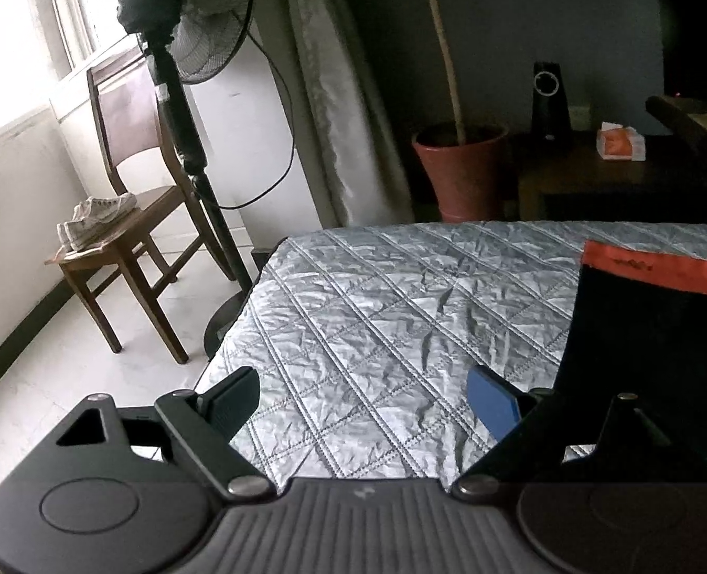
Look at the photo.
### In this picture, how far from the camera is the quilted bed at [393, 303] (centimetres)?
36.9 centimetres

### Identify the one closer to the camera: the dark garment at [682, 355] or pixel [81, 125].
The dark garment at [682, 355]

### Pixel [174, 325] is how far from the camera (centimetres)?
109.2 centimetres

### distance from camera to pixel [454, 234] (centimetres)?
43.1 centimetres

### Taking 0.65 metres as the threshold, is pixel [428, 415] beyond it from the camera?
No

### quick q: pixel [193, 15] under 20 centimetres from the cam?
No

